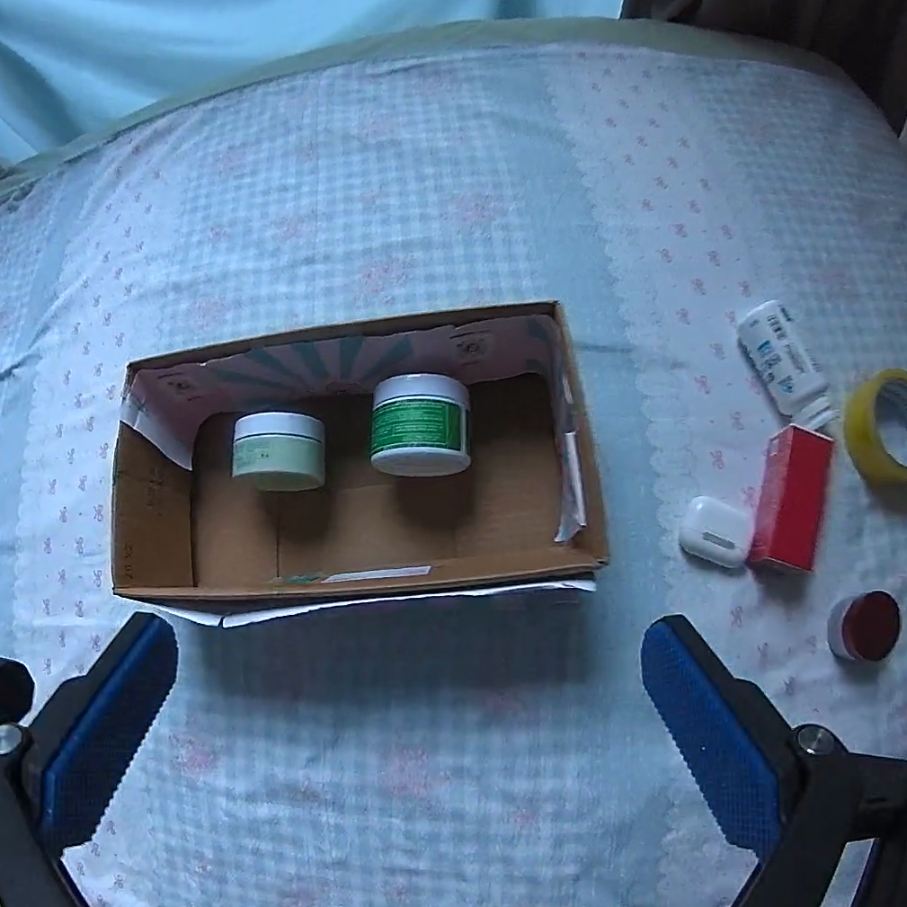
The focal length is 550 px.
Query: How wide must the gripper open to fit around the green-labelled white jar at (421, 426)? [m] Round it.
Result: 0.06 m.
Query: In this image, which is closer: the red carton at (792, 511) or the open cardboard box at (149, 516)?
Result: The red carton.
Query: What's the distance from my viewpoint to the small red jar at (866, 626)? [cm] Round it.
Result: 28 cm.
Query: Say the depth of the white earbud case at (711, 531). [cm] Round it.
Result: 34 cm.
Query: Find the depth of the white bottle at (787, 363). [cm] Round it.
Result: 34 cm.
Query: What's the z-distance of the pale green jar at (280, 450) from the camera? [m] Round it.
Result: 0.37 m.
